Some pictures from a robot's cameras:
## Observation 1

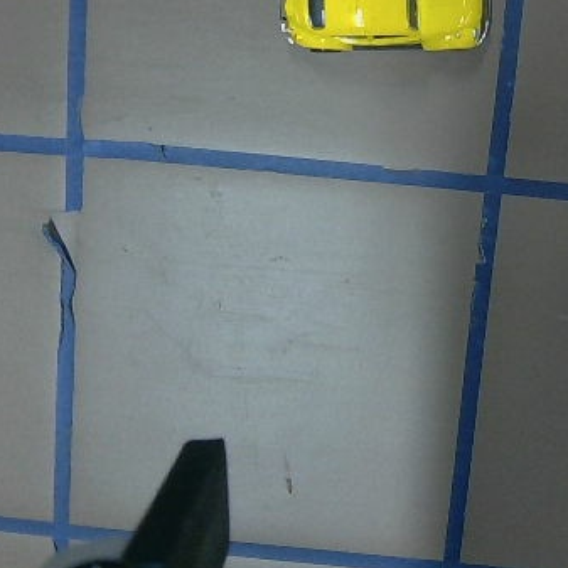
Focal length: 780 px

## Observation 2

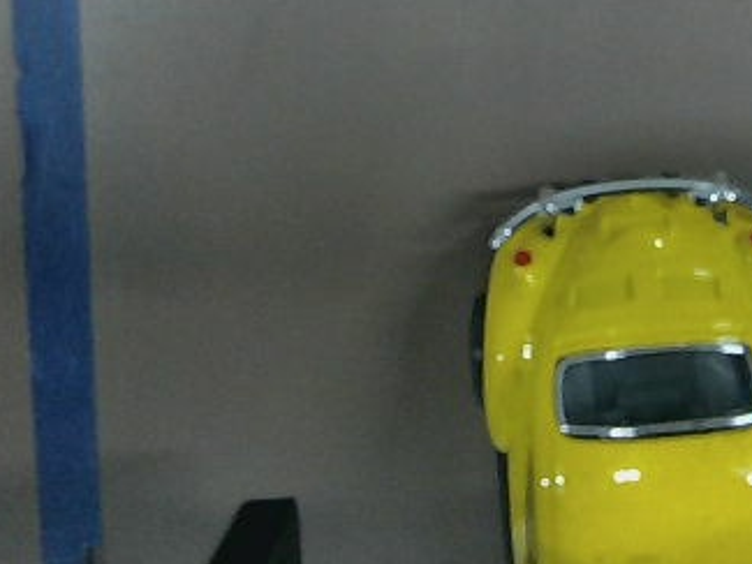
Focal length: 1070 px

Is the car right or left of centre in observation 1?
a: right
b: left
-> a
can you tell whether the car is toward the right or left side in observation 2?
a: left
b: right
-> b
